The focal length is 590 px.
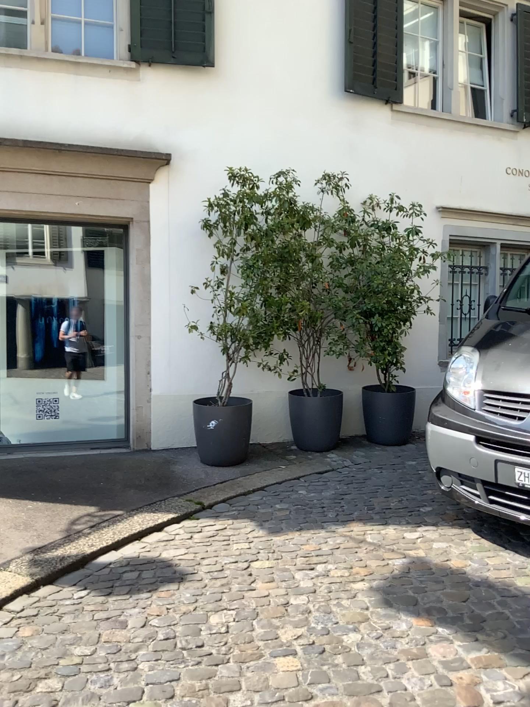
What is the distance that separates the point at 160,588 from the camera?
291cm

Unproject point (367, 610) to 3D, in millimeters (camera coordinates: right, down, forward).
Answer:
(452, 1159, 2631)

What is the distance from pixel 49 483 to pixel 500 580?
3252 mm

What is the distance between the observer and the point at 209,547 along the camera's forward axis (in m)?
3.41

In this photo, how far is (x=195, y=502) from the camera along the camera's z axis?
4.12m

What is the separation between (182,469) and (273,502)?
106 cm

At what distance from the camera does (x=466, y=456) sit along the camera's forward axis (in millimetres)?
3430

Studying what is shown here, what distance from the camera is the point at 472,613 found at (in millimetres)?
2578

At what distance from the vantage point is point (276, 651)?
234cm

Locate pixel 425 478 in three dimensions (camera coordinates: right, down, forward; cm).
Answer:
(125, 99, 462)

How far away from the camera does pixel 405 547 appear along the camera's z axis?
333cm

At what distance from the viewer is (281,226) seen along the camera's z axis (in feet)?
16.2

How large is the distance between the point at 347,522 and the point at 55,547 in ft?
5.82

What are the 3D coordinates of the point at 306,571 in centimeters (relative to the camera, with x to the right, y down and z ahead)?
(21, 114, 305)

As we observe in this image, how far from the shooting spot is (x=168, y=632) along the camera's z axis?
2506mm

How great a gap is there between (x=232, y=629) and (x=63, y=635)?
2.35 feet
